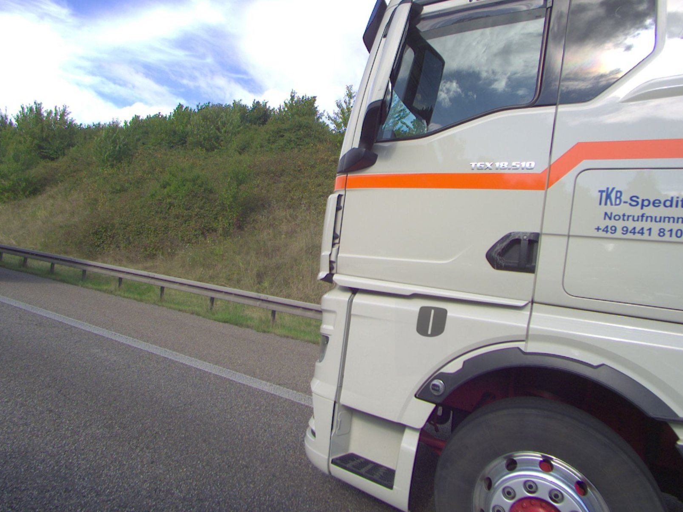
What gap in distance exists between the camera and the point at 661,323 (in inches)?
72.9

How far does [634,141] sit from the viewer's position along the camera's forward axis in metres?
1.93

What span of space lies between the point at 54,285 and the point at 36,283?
44 centimetres

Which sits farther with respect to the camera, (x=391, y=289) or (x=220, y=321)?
(x=220, y=321)

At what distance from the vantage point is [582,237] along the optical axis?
78.3 inches

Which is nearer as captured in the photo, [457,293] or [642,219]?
[642,219]

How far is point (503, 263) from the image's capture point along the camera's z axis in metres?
2.13

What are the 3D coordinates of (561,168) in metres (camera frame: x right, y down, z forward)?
(1.04, -0.40, 2.06)

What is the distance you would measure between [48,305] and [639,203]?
9812mm

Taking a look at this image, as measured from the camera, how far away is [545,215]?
6.79 ft

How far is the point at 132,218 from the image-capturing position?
64.6 feet

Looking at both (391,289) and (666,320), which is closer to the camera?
(666,320)

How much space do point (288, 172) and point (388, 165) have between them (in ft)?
73.1

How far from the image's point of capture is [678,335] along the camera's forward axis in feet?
5.94

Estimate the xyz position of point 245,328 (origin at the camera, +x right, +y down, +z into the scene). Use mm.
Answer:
(-2083, 1517, 8996)

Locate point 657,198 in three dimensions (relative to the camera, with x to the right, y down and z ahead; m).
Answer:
(1.34, -0.23, 1.86)

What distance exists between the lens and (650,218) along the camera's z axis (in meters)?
1.88

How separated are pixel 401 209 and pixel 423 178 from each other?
0.20 meters

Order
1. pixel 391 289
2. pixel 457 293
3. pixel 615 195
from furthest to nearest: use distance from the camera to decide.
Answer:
pixel 391 289, pixel 457 293, pixel 615 195

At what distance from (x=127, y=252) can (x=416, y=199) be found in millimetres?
18474

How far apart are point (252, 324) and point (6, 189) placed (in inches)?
1255

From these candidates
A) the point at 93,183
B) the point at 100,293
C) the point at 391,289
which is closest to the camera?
the point at 391,289

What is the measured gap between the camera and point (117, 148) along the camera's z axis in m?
32.1
